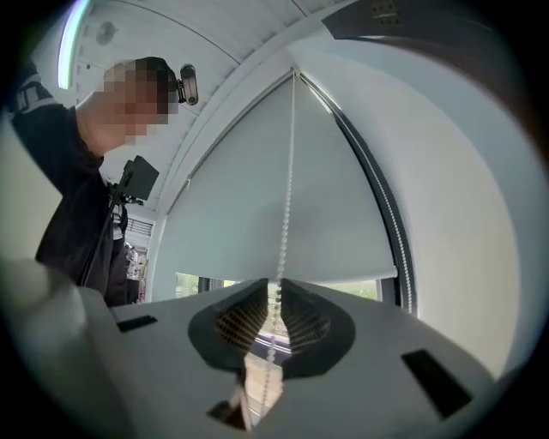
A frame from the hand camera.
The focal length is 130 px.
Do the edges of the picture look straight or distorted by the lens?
They look strongly curved, as with a fisheye lens, and the corners are dark.
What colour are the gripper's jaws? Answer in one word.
Black
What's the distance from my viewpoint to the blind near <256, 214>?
Depth: 53.3 cm.
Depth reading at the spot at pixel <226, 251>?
Around 60.7 cm.
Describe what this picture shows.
A gripper is positioned at a beaded chain hanging in front of a lowered roller blind, while a person in dark clothing stands to the left.
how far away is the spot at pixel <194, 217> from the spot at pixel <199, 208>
Close to 11.7 cm.
